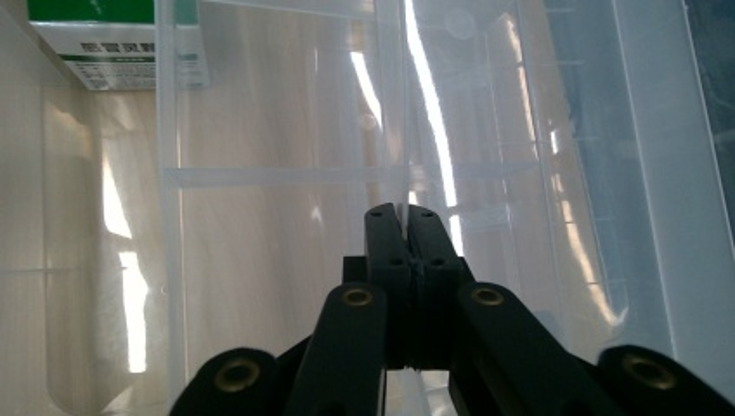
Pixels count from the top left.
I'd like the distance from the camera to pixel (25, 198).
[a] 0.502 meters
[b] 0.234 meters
[b]
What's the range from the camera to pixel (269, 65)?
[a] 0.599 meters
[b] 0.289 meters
[b]
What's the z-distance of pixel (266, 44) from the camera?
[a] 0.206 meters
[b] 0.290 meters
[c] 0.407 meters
[b]
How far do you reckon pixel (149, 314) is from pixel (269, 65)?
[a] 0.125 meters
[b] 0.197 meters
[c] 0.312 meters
[b]
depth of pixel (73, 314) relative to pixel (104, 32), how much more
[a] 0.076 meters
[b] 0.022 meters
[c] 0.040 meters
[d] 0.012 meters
[c]
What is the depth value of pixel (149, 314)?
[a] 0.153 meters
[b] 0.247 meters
[b]
